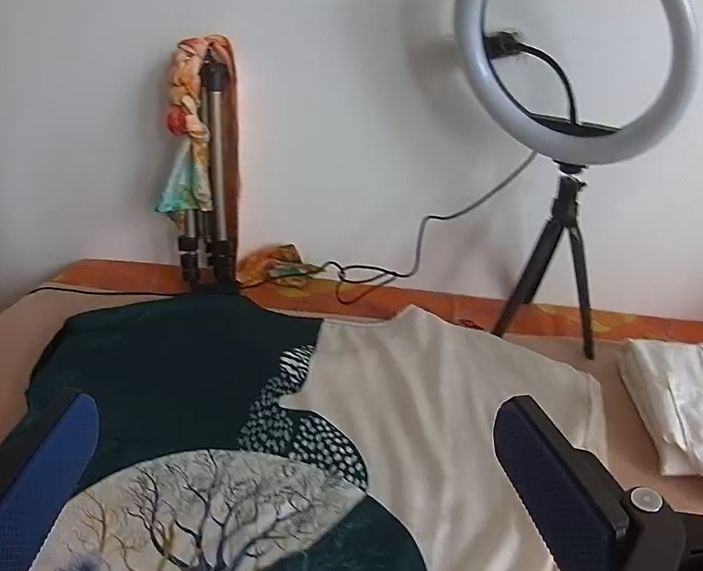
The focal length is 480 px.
### How far from the camera would you say point x=434, y=558 is? Reply in plain English.
From the lens, point x=434, y=558 is about 11 in away.

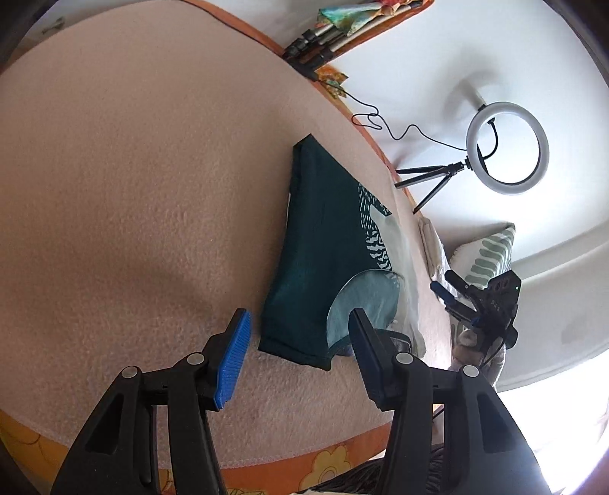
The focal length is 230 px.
### How far from the camera would you say point x=468, y=352 is? Reply in plain English.
From the lens, point x=468, y=352 is about 10 in away.

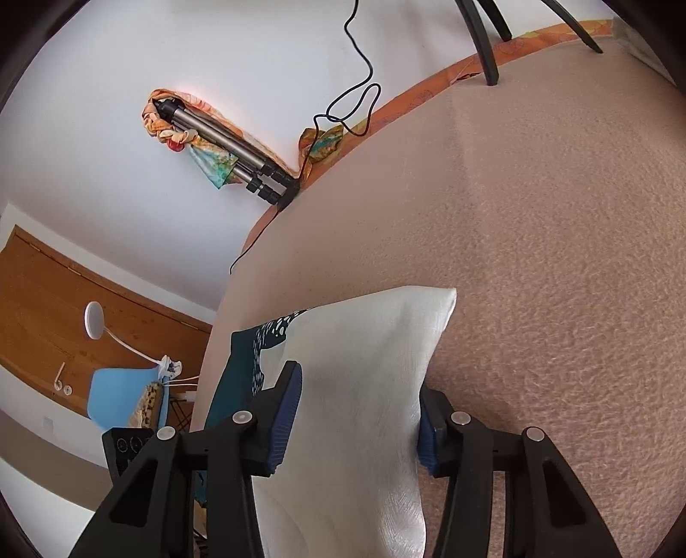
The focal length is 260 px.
### How far from the camera would you say point x=366, y=234 is? Reply in plain English.
From the lens, point x=366, y=234 is about 8 in away.

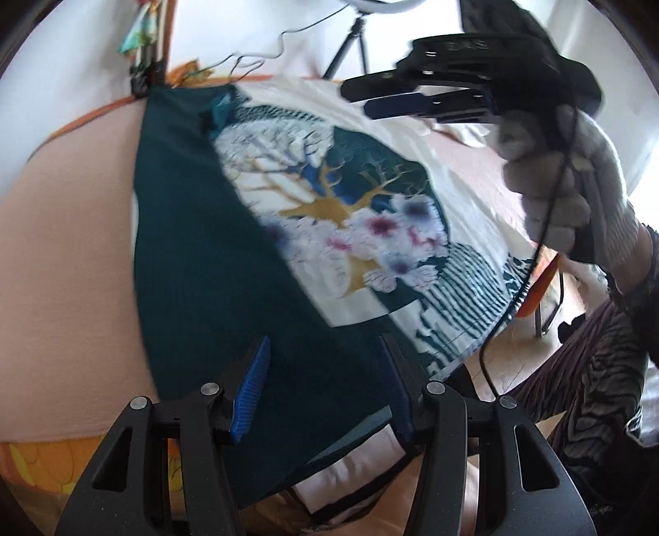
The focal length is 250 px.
### How far from the camera would you say point x=329, y=410 is? Reply in plain English.
From the lens, point x=329, y=410 is about 4 in away.

